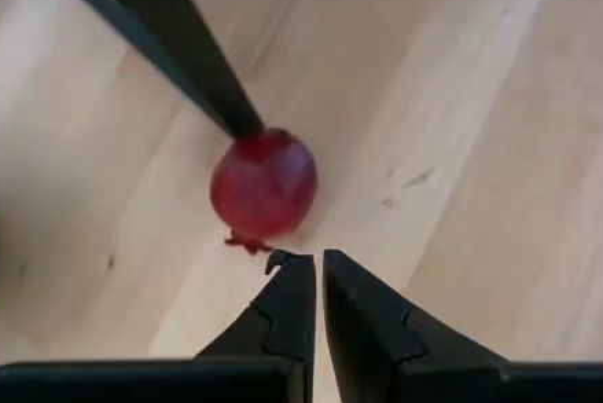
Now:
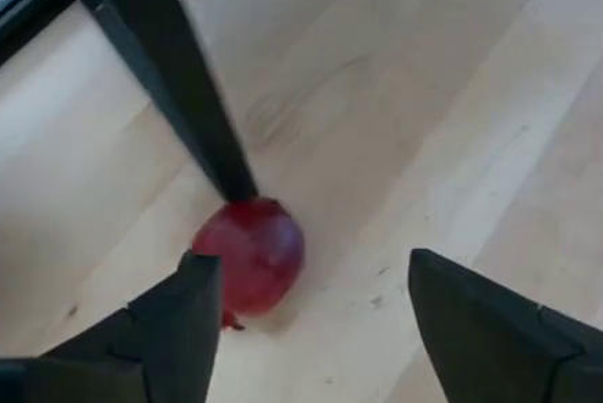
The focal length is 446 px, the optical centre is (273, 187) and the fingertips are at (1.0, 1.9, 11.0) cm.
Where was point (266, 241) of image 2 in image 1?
[280, 171]
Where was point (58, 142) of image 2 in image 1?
[47, 102]
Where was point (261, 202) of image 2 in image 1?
[269, 135]
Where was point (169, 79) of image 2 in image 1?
[173, 44]
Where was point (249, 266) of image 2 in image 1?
[268, 197]
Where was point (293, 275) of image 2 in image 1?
[309, 198]
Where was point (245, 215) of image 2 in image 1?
[254, 149]
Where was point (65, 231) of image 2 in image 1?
[81, 189]
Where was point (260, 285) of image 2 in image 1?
[280, 213]
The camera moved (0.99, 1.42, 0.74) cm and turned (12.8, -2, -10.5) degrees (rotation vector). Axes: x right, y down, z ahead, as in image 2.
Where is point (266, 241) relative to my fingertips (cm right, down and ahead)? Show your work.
Match in image 1: (280, 171)
Lens distortion: small
Without the rotation = (280, 171) rotated by (-12.8, 2, 10.5) degrees = (289, 274)
Disparity in y = 274 − 241 = 33 px
Pixels from centre = 274 − 187 = 87 px
Depth = (focal length × move down − pixels from centre × move ahead) / disparity = (446 × 1.42 − 87 × 0.74) / 33 = (633.32 − 64.38) / 33 = 568.94 / 33 = 17.2 cm
Right of the camera = (x − centre x) × depth / focal length = (266 − 273) × 17.2 / 446 = -0.3 cm
Down from the camera = (y − centre y) × depth / focal length = (241 − 187) × 17.2 / 446 = 2.1 cm
From the fingertips = (right, down, depth) − fingertips = (-0.3, 2.1, 17.2) − (1.0, 1.9, 11.0) = (-1.3, 0.2, 6.2) cm
Between the fingers? no
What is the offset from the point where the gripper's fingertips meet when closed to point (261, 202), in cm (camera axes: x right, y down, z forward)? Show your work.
Match in image 1: (269, 135)
Lens distortion: small
Without the rotation = (269, 135) rotated by (-12.8, 2, 10.5) degrees = (285, 236)
Disparity in y = 236 − 202 = 34 px
Pixels from centre = 236 − 187 = 49 px
Depth = (focal length × move down − pixels from centre × move ahead) / disparity = (446 × 1.42 − 49 × 0.74) / 34 = (633.32 − 36.26) / 34 = 597.06 / 34 = 17.6 cm
Right of the camera = (x − centre x) × depth / focal length = (261 − 273) × 17.6 / 446 = -0.5 cm
Down from the camera = (y − centre y) × depth / focal length = (202 − 187) × 17.6 / 446 = 0.6 cm
From the fingertips = (right, down, depth) − fingertips = (-0.5, 0.6, 17.6) − (1.0, 1.9, 11.0) = (-1.5, -1.3, 6.6) cm
Between the fingers? no
